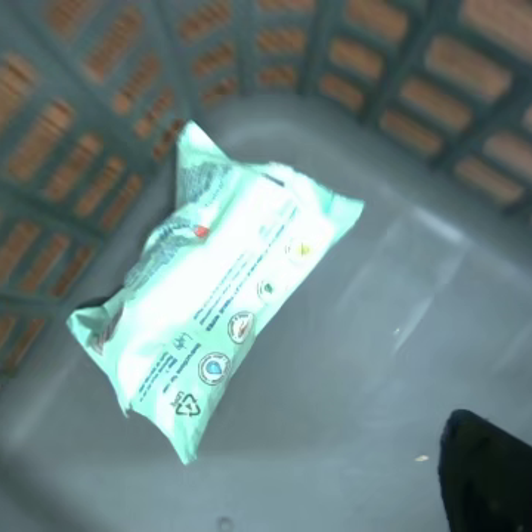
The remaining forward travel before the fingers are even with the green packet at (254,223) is 11.2 cm.
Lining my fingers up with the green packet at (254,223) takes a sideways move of 2.3 cm to the right.
